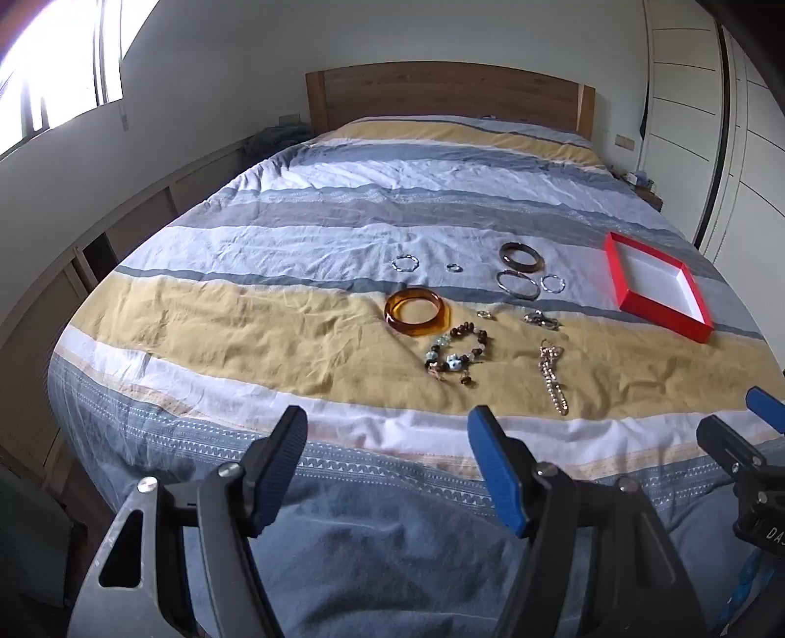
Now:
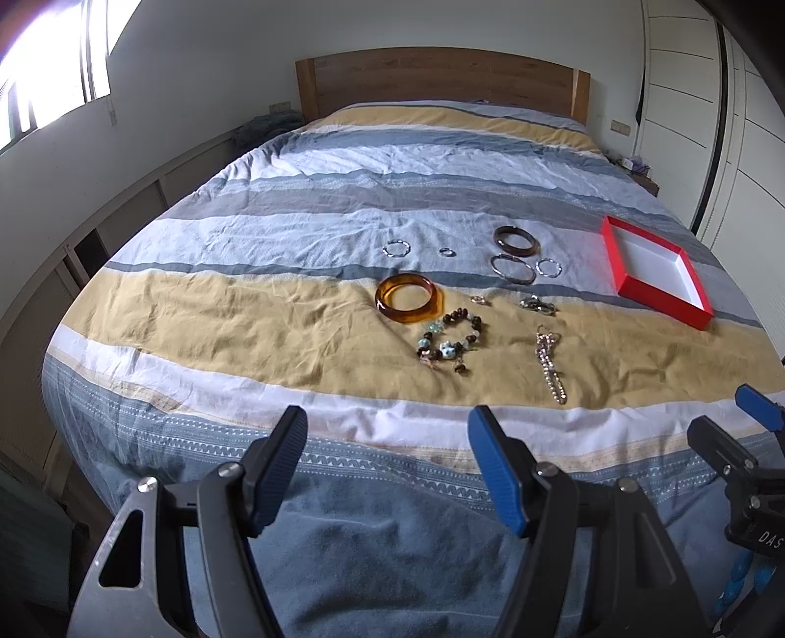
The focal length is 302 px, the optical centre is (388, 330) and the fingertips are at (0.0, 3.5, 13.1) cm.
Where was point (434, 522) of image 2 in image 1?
[440, 527]
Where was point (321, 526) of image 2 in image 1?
[330, 530]
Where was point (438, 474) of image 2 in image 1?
[444, 480]
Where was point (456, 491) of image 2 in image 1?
[461, 497]
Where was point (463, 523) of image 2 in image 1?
[468, 528]
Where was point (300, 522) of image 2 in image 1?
[308, 525]
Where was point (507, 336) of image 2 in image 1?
[512, 349]
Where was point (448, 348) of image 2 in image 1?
[455, 360]
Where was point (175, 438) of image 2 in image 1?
[186, 441]
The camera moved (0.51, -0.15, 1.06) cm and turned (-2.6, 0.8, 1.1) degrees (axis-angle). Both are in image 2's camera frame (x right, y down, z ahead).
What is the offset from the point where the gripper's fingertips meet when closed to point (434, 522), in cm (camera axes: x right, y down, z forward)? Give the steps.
In image 1: (440, 527)
Lens distortion: too large to triangulate
Depth by eye ≈ 16.9 cm
Right of the camera ≈ 3.0 cm
Down from the camera ≈ 12.7 cm
Offset = (right, down, depth) − fingertips = (3.0, 12.7, 16.9) − (0.0, 3.5, 13.1) = (3.0, 9.2, 3.8) cm
Would closing now pinch that exact spot? no
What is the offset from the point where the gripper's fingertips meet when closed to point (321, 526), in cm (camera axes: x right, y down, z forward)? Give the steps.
In image 1: (330, 530)
Lens distortion: large, but it mostly cancels out here
Without the rotation = (330, 530) rotated by (2.6, -0.8, -1.1) degrees = (331, 512)
Parallax in y = 512 − 526 = -14 px
Pixels from centre = 512 − 330 = 182 px
Depth = (focal length × move down − pixels from centre × move ahead) ÷ parallax = (302 × (-0.15) − 182 × 1.06) ÷ (-14) = (-45.3 − 192.92) ÷ (-14) = -238.22 ÷ (-14) = 17.0 cm
Right of the camera ≈ -4.6 cm
Down from the camera ≈ 13.3 cm
Offset = (right, down, depth) − fingertips = (-4.6, 13.3, 17.0) − (0.0, 3.5, 13.1) = (-4.6, 9.8, 3.9) cm
Would closing now pinch that exact spot? no
